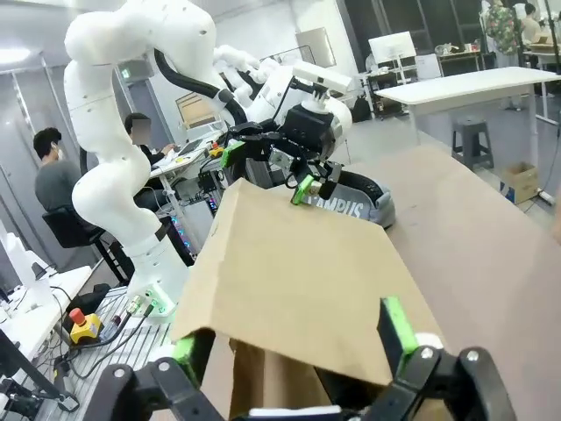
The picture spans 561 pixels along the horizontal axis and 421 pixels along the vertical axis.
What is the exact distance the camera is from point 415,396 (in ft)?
0.252

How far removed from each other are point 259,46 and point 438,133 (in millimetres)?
3551

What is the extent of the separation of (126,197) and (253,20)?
5466mm

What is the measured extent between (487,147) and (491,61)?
3.820 meters

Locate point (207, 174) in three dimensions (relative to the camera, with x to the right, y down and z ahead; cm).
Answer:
(-50.9, -30.3, 214.9)

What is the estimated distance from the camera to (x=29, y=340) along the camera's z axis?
1.985 ft

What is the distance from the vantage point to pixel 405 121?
3.948 m

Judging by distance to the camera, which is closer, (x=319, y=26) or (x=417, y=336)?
(x=417, y=336)

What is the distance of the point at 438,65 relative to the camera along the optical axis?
3730 mm

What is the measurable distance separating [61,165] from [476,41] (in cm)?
681.8

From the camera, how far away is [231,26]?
488.0 centimetres

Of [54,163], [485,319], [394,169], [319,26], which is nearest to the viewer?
[485,319]

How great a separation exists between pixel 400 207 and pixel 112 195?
1.815 feet

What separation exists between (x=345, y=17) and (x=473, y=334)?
5850 mm

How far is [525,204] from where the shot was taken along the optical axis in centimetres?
172.5

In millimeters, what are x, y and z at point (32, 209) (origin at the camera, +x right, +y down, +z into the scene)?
(-2340, -82, 2347)

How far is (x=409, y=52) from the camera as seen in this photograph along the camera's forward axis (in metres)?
3.797

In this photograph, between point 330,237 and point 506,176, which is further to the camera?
point 506,176

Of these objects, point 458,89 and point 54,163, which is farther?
point 54,163

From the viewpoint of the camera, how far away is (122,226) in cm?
60.8

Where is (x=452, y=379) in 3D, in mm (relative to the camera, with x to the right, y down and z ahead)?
(57, 53, 84)

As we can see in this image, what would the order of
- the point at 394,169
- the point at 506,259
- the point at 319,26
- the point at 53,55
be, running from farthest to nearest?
the point at 319,26, the point at 53,55, the point at 394,169, the point at 506,259

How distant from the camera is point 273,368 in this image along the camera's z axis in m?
0.330
